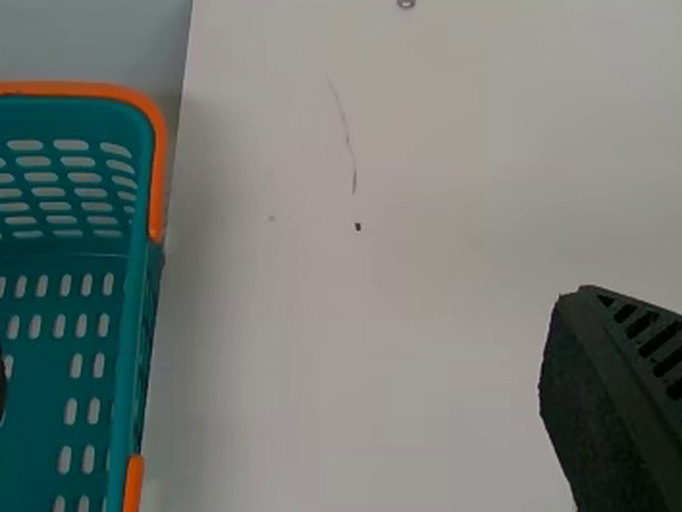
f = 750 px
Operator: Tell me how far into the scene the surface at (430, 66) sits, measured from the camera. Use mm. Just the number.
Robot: 573
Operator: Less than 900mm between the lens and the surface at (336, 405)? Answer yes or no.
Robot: yes
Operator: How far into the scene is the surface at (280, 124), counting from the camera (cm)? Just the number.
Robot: 54.7
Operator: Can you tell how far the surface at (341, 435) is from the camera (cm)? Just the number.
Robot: 44.6
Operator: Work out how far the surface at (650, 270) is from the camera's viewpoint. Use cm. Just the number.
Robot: 50.0
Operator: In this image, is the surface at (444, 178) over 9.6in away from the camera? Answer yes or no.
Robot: yes
